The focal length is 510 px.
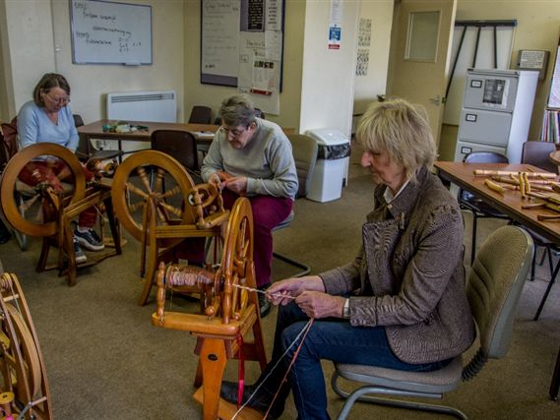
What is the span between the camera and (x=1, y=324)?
5.39 ft

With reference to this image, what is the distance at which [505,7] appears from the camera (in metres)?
5.04

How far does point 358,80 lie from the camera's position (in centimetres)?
598

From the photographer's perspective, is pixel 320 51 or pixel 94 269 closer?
pixel 94 269

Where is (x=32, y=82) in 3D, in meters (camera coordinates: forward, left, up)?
(4.18, 2.02, 1.04)

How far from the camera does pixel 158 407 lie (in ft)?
6.30

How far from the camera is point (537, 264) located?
11.0 feet

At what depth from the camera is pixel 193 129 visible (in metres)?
4.19

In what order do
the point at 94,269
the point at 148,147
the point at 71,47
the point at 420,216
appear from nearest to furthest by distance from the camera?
the point at 420,216, the point at 94,269, the point at 71,47, the point at 148,147

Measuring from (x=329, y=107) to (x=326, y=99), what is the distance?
0.31 ft

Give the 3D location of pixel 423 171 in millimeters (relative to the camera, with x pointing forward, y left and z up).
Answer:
(1493, -416, 111)

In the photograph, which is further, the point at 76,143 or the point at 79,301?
the point at 76,143

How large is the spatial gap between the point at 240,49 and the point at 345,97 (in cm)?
110

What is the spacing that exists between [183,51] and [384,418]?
456cm

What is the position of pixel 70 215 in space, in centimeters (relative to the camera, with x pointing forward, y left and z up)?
(275, 113, -3)

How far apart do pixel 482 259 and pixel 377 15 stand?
185 inches

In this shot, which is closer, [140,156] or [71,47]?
[140,156]

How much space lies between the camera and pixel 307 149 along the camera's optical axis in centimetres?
332

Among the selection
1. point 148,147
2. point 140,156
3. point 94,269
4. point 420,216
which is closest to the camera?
point 420,216

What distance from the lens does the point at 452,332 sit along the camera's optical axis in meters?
1.41

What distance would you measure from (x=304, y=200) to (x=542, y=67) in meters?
2.58

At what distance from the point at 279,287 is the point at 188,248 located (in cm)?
123

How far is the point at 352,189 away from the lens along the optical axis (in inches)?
201
